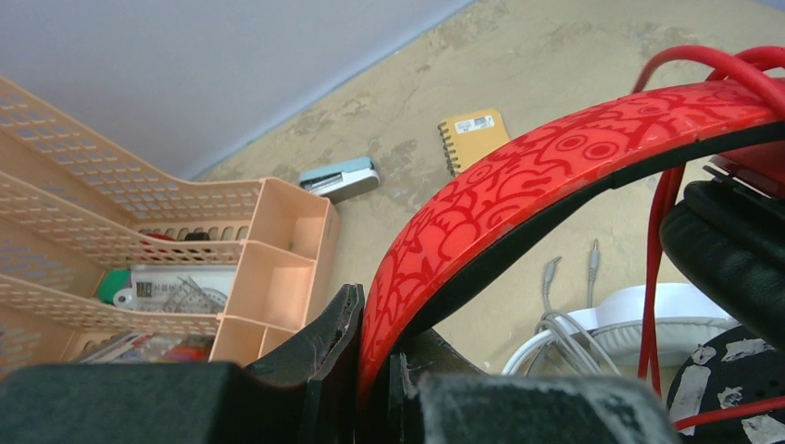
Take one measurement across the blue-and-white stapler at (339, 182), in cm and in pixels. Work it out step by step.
Real span ~ 5.0 cm
Opposite edges: (334, 163), (344, 200)
Apparent span = sqrt((344 - 334)**2 + (200 - 163)**2) = 38 px
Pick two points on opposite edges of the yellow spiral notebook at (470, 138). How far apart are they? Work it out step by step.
Real span ~ 8.5 cm
Opposite edges: (444, 149), (504, 126)
Apparent span = sqrt((504 - 444)**2 + (149 - 126)**2) = 64 px
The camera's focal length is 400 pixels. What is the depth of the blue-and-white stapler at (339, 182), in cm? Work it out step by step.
Distance = focal length * real span / apparent span = 400 * 5.0 / 38 = 52.6 cm
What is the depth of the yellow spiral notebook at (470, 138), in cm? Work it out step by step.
Distance = focal length * real span / apparent span = 400 * 8.5 / 64 = 53.1 cm
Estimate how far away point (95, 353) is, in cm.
42.0
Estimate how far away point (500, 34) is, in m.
0.634
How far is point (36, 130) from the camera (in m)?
0.409
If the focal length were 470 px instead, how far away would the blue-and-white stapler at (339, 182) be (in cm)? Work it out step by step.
Distance = focal length * real span / apparent span = 470 * 5.0 / 38 = 61.8 cm
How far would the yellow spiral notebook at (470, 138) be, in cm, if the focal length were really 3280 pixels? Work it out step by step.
Distance = focal length * real span / apparent span = 3280 * 8.5 / 64 = 435.6 cm
